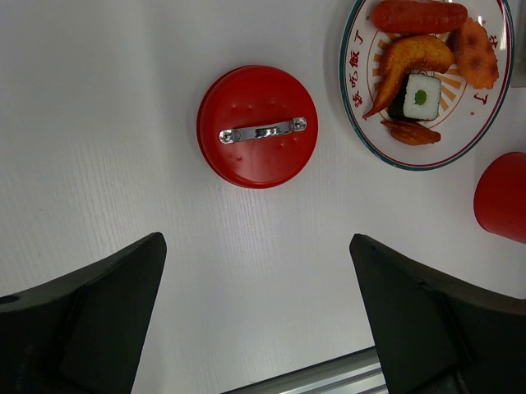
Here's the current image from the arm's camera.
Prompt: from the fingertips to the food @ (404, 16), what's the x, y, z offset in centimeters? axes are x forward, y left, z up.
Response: 12.5, -12.4, 17.8

